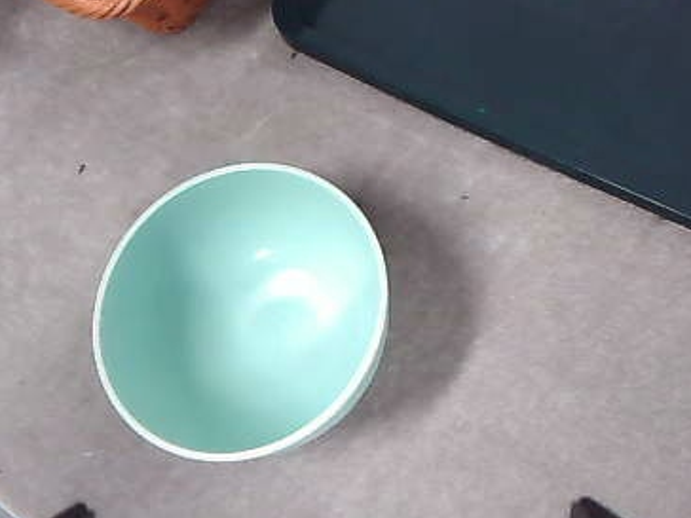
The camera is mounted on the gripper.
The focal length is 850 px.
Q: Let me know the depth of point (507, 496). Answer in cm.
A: 32.6
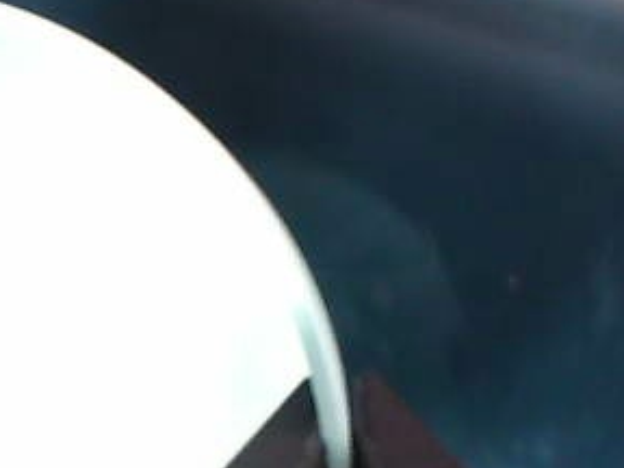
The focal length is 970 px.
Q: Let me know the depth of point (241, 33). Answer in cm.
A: 20.5
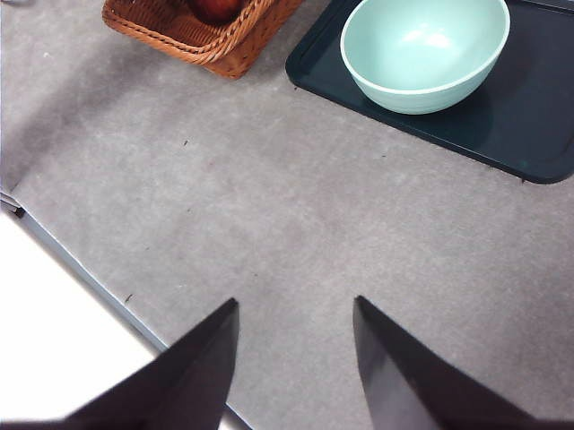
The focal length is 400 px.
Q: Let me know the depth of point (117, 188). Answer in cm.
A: 40.9
